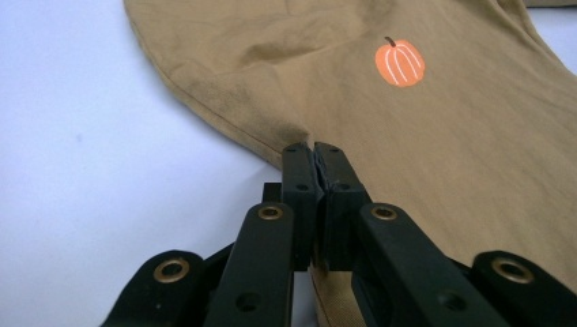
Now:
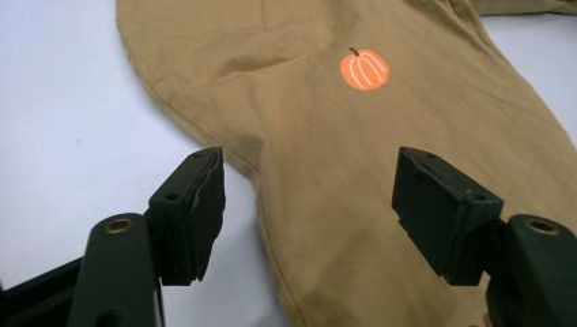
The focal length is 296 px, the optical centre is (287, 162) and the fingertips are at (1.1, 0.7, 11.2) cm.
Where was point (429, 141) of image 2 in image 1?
[473, 145]
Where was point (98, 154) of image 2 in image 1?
[103, 152]
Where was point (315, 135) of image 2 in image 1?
[344, 134]
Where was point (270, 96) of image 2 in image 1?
[296, 87]
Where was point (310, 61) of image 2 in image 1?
[340, 52]
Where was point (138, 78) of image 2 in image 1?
[151, 66]
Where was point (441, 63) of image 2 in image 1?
[482, 61]
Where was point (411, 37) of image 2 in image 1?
[449, 31]
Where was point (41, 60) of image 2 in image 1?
[41, 47]
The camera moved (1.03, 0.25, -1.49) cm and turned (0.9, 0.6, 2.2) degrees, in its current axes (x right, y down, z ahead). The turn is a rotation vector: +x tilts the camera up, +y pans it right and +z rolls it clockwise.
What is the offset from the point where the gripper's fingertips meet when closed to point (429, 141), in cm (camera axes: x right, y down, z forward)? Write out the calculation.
In image 1: (473, 145)
Lens distortion: small
Without the rotation = (473, 145) rotated by (-0.9, -0.6, -2.2) degrees = (468, 143)
Disparity in x = 468 - 429 = 39 px
Pixels from centre = 468 - 287 = 181 px
Depth = (focal length * move right - pixels from centre * move ahead) / disparity = (296 * 1.03 - 181 * (-1.49)) / 39 = (304.88 - (-269.69)) / 39 = 574.57 / 39 = 14.7 cm
Right of the camera = (x - centre x) * depth / focal length = (429 - 287) * 14.7 / 296 = 7.1 cm
Down from the camera = (y - centre y) * depth / focal length = (141 - 162) * 14.7 / 296 = -1.0 cm
From the fingertips = (right, down, depth) - fingertips = (7.1, -1.0, 14.7) - (1.1, 0.7, 11.2) = (6.0, -1.7, 3.5) cm
Between the fingers? no
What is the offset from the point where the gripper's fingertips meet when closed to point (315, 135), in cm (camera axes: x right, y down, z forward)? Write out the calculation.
In image 1: (344, 134)
Lens distortion: small
Without the rotation = (344, 134) rotated by (-0.9, -0.6, -2.2) degrees = (340, 137)
Disparity in x = 340 - 315 = 25 px
Pixels from centre = 340 - 287 = 53 px
Depth = (focal length * move right - pixels from centre * move ahead) / disparity = (296 * 1.03 - 53 * (-1.49)) / 25 = (304.88 - (-78.97)) / 25 = 383.85 / 25 = 15.4 cm
Right of the camera = (x - centre x) * depth / focal length = (315 - 287) * 15.4 / 296 = 1.5 cm
Down from the camera = (y - centre y) * depth / focal length = (135 - 162) * 15.4 / 296 = -1.4 cm
From the fingertips = (right, down, depth) - fingertips = (1.5, -1.4, 15.4) - (1.1, 0.7, 11.2) = (0.4, -2.1, 4.2) cm
Between the fingers? no
